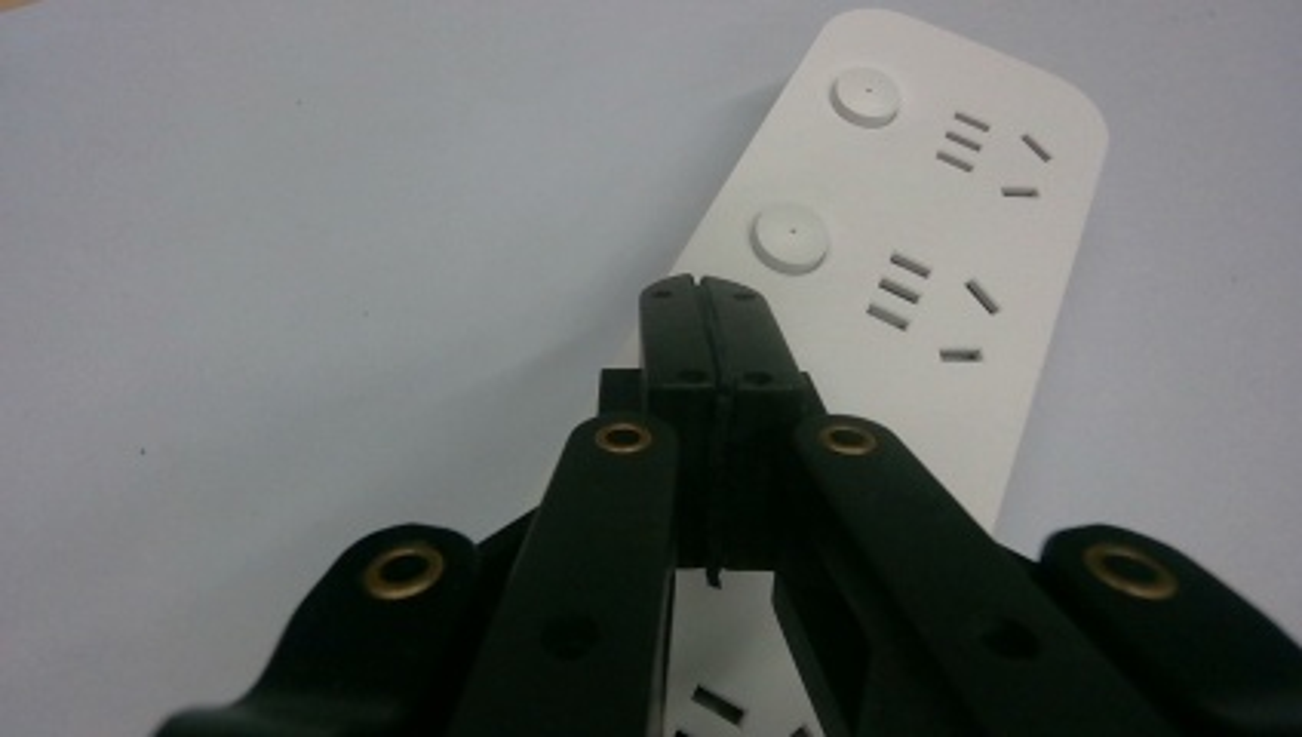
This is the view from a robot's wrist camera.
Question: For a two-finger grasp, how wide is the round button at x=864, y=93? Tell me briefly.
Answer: Side to side, the width of the round button at x=864, y=93 is about 1.4 cm.

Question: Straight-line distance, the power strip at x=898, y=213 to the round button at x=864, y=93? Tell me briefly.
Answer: Going straight from the power strip at x=898, y=213 to the round button at x=864, y=93 covers 3.0 cm.

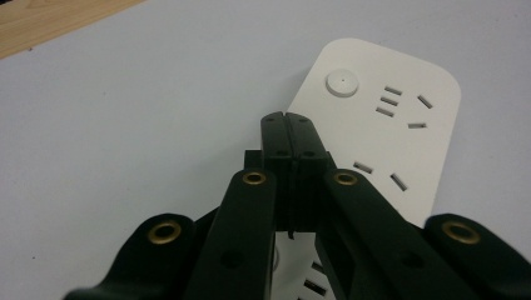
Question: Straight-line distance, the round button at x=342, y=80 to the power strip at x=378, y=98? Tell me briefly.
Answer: Going straight from the round button at x=342, y=80 to the power strip at x=378, y=98 covers 1.9 cm.

